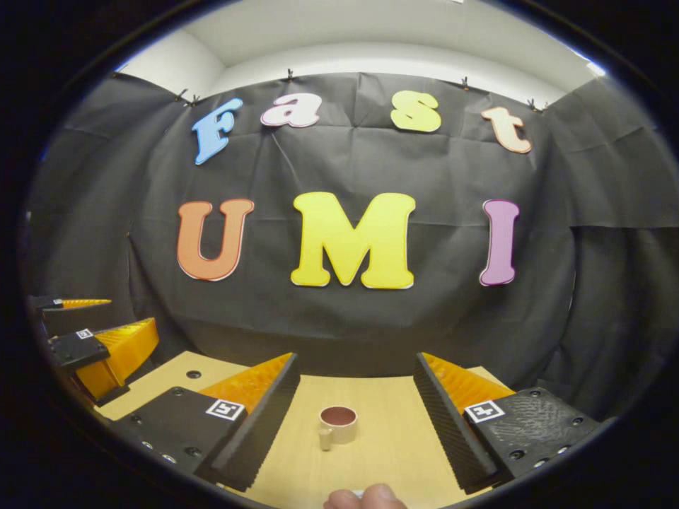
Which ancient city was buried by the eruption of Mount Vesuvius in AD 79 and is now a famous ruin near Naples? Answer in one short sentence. The city was Pompeii.
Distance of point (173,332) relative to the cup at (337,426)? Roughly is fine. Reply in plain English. 725 millimeters or so.
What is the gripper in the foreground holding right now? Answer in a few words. Nothing, its jaws are open
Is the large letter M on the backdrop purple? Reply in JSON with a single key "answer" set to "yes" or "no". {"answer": "no"}
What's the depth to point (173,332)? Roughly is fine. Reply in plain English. Approximately 652 millimeters.
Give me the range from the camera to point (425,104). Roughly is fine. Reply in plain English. Roughly 663 millimeters from the viewpoint.
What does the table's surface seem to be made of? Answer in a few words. Light-coloured wood
